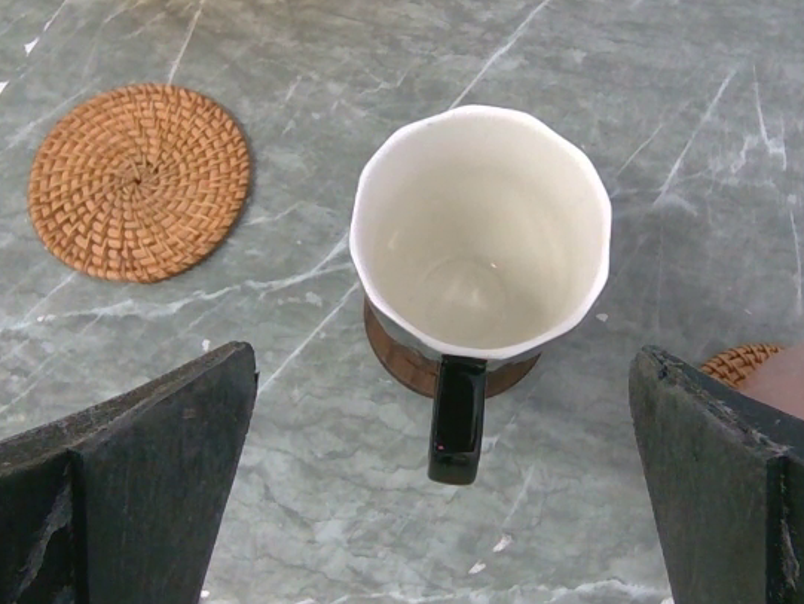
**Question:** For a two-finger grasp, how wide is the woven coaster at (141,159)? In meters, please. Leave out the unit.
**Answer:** 0.11

